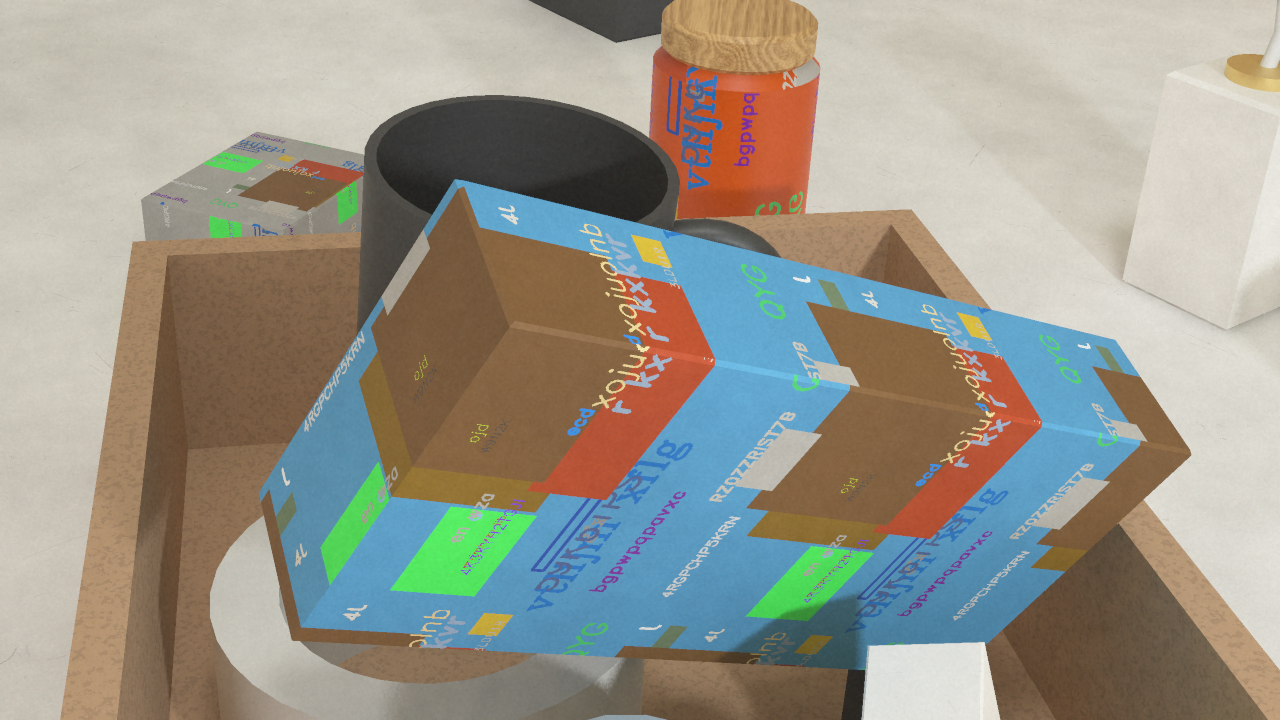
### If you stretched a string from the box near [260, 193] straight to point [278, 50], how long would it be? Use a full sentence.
Measured point to point, the box near [260, 193] and point [278, 50] are 24.9cm apart.

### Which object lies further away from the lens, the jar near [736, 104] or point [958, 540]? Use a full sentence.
Between the jar near [736, 104] and point [958, 540], the one lying at greater depth is the jar near [736, 104].

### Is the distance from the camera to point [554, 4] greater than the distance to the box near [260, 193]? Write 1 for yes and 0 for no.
1

